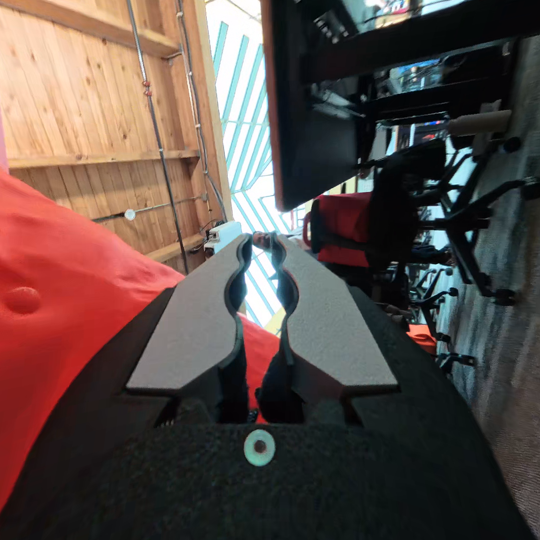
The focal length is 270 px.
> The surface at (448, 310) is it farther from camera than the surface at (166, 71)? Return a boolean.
false
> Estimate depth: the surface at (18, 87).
7.3ft
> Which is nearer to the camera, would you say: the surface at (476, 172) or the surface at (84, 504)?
the surface at (84, 504)
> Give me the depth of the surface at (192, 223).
14.0ft
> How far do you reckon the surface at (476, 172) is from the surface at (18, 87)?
11.3ft
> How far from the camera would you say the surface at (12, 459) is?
0.4ft
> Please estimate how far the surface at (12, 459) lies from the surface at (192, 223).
14.4ft
